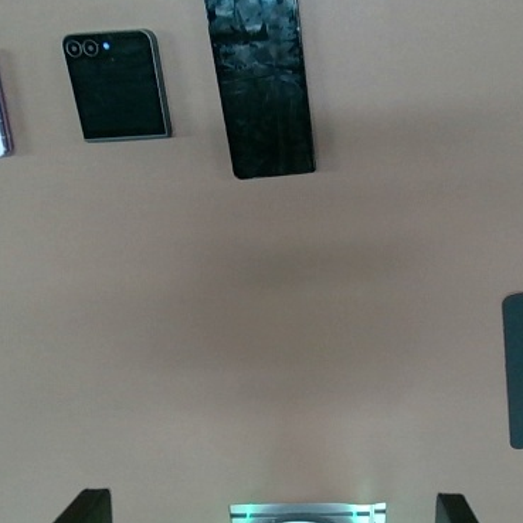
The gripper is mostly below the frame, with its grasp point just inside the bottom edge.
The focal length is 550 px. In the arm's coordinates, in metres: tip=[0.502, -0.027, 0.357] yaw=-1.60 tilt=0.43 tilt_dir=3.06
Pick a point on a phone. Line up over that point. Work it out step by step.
Phone: at (251, 6)
Going straight down, the gripper lands at: (306, 166)
Gap right in the picture ≈ -0.039 m
Gap up in the picture ≈ 0.124 m
Picture right, in the arm's axes = (cos(yaw), sin(yaw)) = (cos(-1.60), sin(-1.60)) = (-0.029, -1.000)
Picture up, in the arm's axes = (-sin(yaw), cos(yaw)) = (1.000, -0.029)
Move = gap right · picture right + gap up · picture up = -0.039 · (-0.029, -1.000) + 0.124 · (1.000, -0.029) = (0.125, 0.035) m
Goal = tip + move = (0.502, -0.027) + (0.125, 0.035) = (0.627, 0.008) m
Length of the move = √(0.125² + 0.035²) = 0.130 m
Already lined up (within 0.02 m)? 0.130 ≥ 0.02, so no
